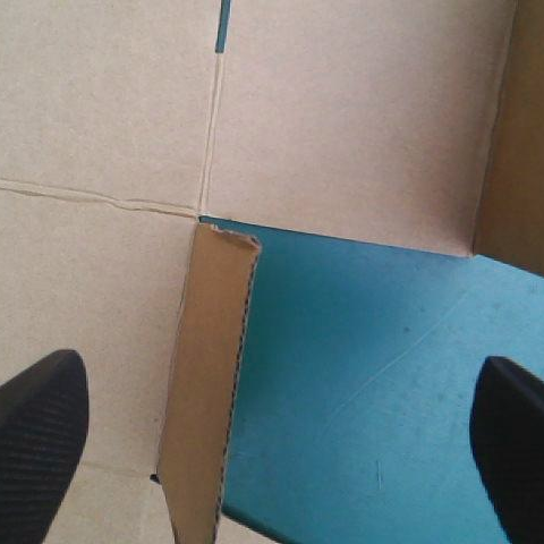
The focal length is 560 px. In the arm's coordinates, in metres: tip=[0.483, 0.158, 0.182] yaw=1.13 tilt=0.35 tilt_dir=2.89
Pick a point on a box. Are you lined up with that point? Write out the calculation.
Box: at (343, 112)
Where the gripper would land: (293, 326)
Gap right in the image ≈ 0.017 m
Gap up in the image ≈ 0.082 m
Image right, in the arm's axes = (cos(yaw), sin(yaw)) = (cos(1.13), sin(1.13)) = (0.427, 0.904)
Image up, in the arm's axes = (-sin(yaw), cos(yaw)) = (-0.904, 0.427)
Move = gap right · image right + gap up · image up = 0.017 · (0.427, 0.904) + 0.082 · (-0.904, 0.427) = (-0.067, 0.050) m
Goal = tip + move = (0.483, 0.158) + (-0.067, 0.050) = (0.416, 0.208) m
Distance to move = √((-0.067)² + 0.050²) = 0.084 m
Lined up (within 0.02 m)? 0.084 ≥ 0.02, so no
